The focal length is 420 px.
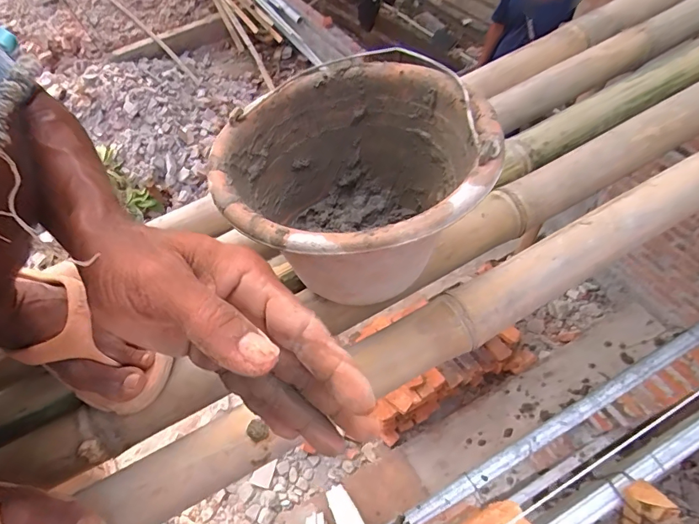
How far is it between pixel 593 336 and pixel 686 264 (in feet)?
1.86

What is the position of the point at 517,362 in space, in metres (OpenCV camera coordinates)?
(0.887, 0.538, 2.375)

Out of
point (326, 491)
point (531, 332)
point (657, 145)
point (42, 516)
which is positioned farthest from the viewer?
point (531, 332)

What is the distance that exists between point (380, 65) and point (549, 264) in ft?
0.91

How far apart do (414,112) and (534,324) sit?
2493 millimetres

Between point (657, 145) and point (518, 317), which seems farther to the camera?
point (657, 145)

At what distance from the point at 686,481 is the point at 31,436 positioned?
2.74 metres

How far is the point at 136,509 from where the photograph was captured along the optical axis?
0.36 meters

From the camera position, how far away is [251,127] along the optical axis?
0.42m

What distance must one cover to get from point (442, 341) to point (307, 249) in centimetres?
20.2

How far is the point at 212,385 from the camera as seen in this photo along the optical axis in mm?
436

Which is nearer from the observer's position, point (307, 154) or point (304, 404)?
point (304, 404)

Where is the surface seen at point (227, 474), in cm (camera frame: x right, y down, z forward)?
(-11.3, 19.5, 38.1)

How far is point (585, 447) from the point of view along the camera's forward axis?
4.962 feet

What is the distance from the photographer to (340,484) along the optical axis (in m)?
2.12

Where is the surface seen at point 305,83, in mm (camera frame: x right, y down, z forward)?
(-47, -186, 437)

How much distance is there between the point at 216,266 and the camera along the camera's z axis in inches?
7.54

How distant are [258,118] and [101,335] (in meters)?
0.27

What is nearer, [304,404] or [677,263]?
[304,404]

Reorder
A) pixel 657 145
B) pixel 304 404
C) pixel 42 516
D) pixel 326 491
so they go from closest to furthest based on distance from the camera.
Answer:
pixel 304 404 → pixel 42 516 → pixel 657 145 → pixel 326 491

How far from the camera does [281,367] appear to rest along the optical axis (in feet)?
0.70

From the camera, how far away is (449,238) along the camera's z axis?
49.9 cm

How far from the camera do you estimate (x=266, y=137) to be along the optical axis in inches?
17.02
